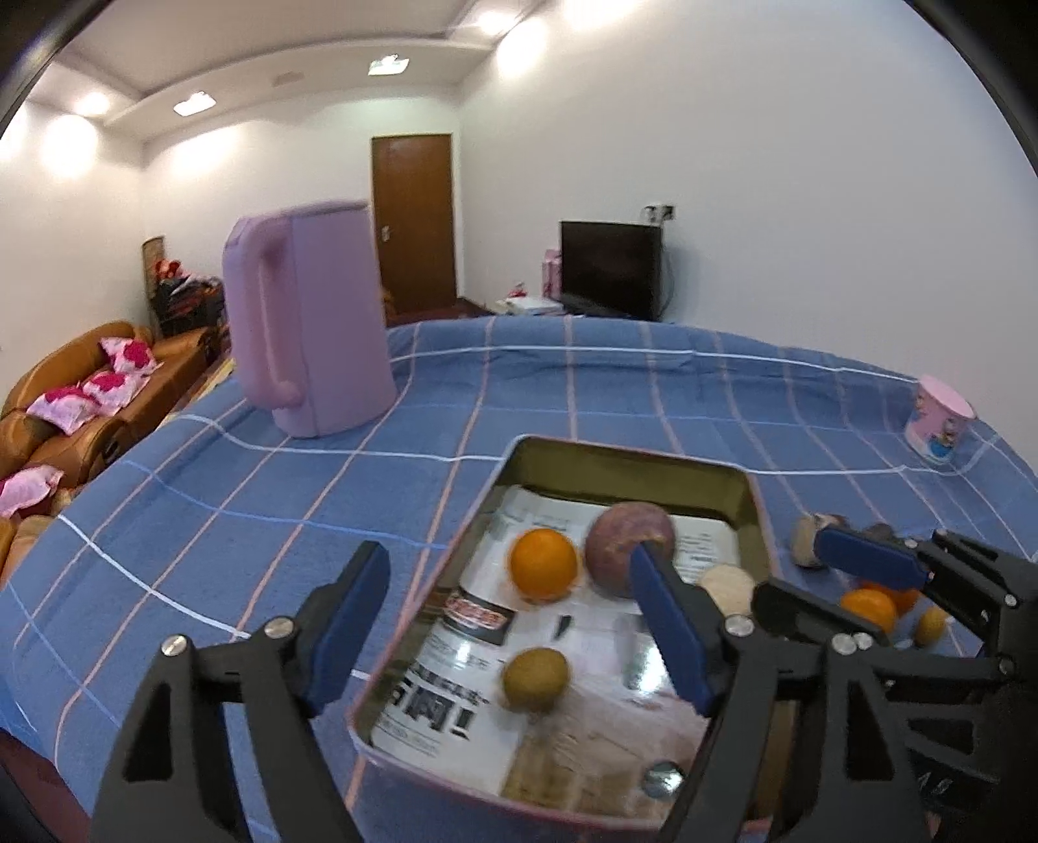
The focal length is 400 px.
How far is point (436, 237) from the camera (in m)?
3.849
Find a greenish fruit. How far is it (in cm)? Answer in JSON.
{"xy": [536, 679], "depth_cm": 13.3}
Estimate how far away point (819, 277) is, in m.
0.889
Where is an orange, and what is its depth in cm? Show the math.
Location: (543, 563)
Opposite edges: (507, 565), (579, 565)
Size in the image = 579 - 507 = 72 px
Real size: about 3.4 cm
Depth = focal length * real size / size in the image = 400 * 3.4 / 72 = 18.9 cm
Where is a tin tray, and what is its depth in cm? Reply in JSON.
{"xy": [623, 454], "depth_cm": 23.2}
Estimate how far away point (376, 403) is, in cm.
37.5
